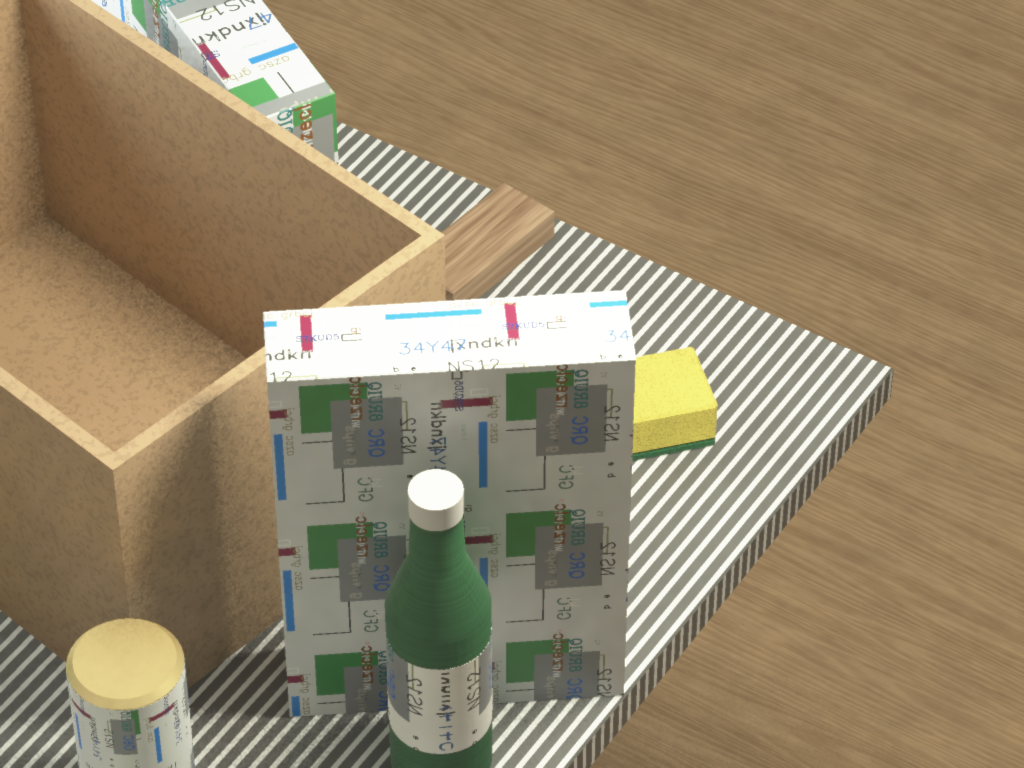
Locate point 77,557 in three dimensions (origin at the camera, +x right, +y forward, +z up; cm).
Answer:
(-25.0, 208.6, -10.0)

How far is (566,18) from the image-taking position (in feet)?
12.926

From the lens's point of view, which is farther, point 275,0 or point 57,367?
point 275,0

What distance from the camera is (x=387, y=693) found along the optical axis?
2.142 meters

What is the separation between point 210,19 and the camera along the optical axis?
2286mm

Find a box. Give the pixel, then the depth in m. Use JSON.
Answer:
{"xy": [512, 454], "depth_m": 2.004}

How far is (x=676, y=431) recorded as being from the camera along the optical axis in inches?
90.02

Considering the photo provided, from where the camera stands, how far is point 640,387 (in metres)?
2.290

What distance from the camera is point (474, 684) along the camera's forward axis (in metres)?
2.048

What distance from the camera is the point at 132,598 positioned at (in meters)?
2.071

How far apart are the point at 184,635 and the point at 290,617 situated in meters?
0.082

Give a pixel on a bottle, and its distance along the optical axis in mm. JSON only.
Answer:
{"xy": [438, 638], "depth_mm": 2009}

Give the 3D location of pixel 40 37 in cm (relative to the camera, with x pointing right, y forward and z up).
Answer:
(-30.2, 232.4, 22.2)

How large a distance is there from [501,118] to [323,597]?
70.78 inches

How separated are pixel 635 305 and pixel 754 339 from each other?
0.274 ft

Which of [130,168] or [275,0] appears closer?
[130,168]

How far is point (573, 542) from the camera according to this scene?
206.0 centimetres

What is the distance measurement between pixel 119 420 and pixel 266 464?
0.787 ft

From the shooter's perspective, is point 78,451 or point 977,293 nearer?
point 78,451
